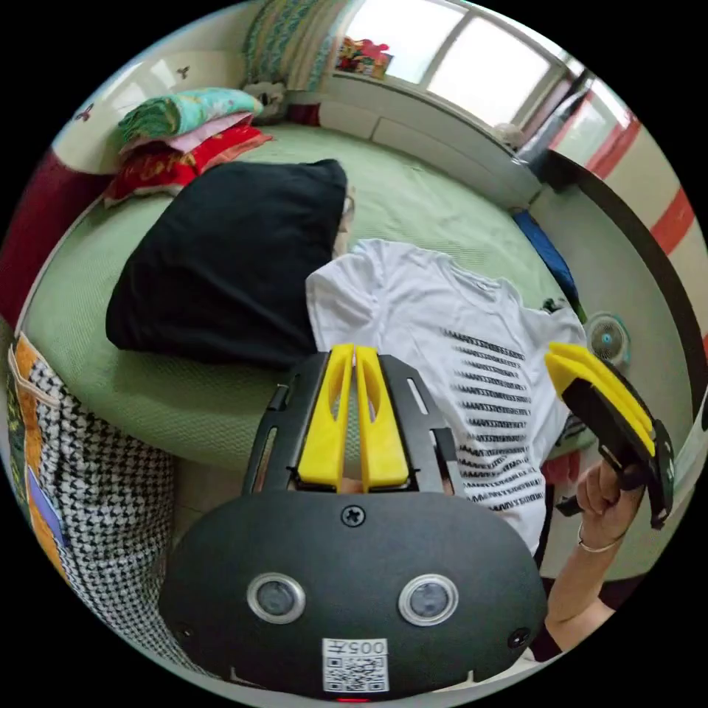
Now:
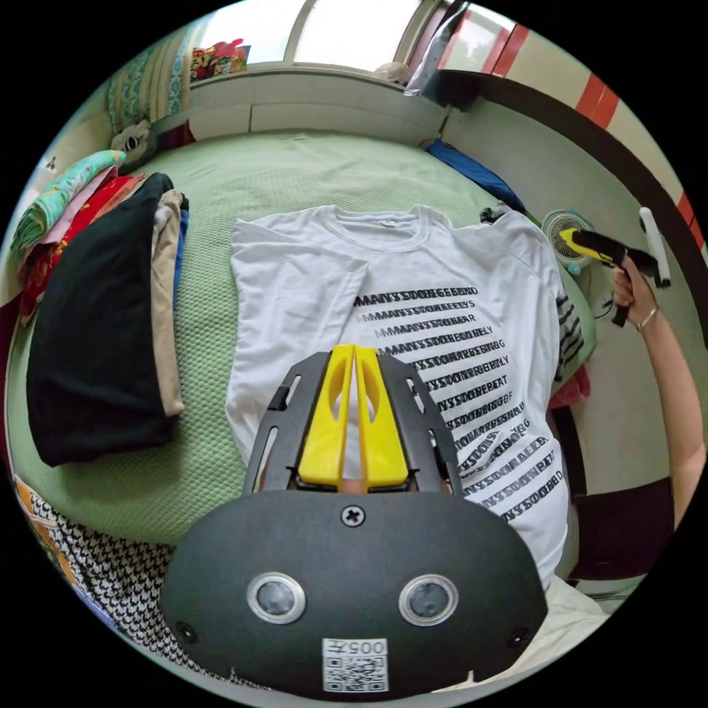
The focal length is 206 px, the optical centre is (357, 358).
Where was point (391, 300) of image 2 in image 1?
[473, 343]
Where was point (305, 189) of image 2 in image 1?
[428, 229]
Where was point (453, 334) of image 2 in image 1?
[503, 381]
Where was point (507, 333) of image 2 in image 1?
[535, 395]
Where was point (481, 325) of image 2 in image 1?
[520, 383]
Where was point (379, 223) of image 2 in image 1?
[476, 283]
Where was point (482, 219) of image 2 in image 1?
[544, 306]
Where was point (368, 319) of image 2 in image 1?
[458, 350]
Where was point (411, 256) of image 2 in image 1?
[490, 317]
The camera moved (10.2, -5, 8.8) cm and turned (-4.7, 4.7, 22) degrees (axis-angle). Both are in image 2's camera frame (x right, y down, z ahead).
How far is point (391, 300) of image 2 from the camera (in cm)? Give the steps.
In image 1: (473, 343)
Lens distortion: too large to triangulate
Depth ≈ 24.3 cm
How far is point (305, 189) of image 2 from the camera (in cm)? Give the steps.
In image 1: (428, 229)
Lens distortion: too large to triangulate
Depth ≈ 31.1 cm
